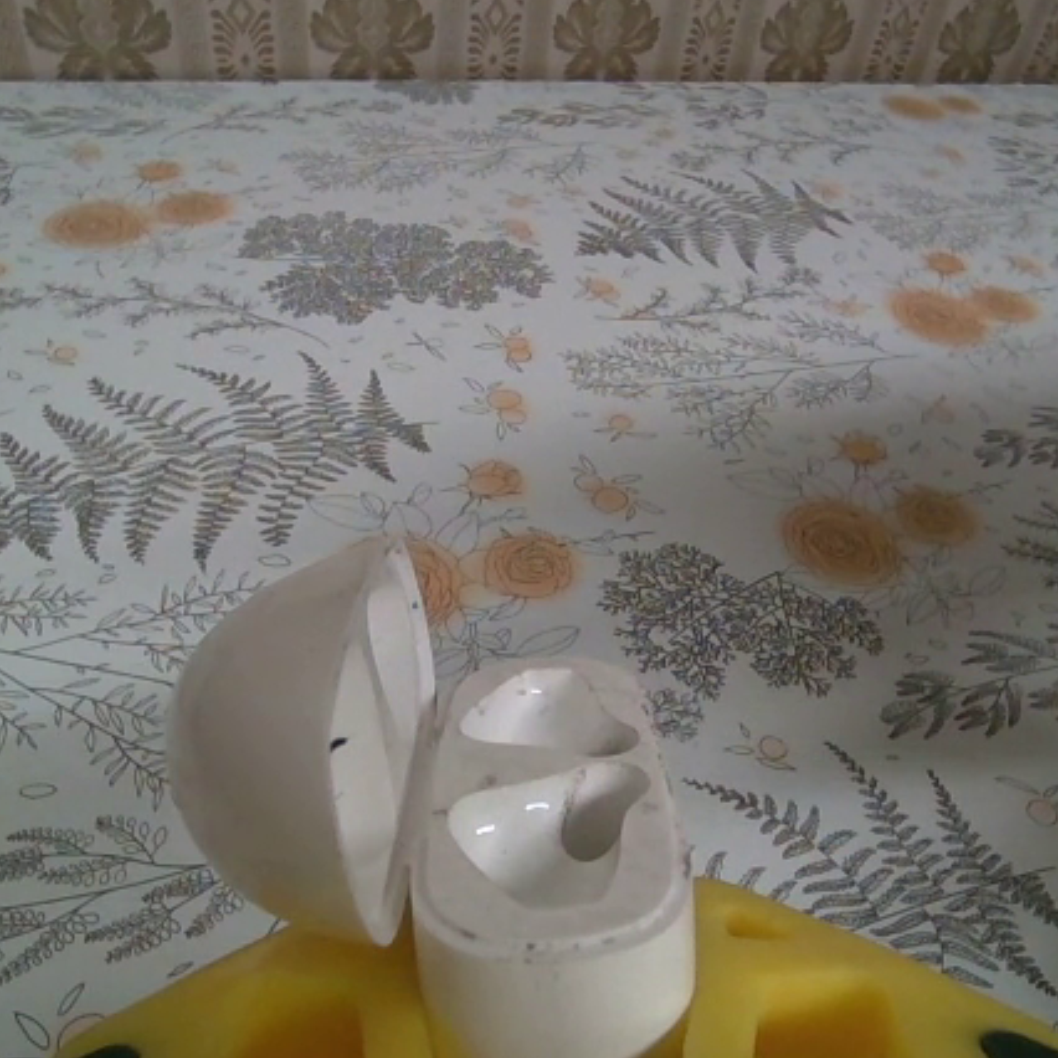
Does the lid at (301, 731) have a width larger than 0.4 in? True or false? True
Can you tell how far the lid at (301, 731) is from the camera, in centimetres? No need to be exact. 7 cm
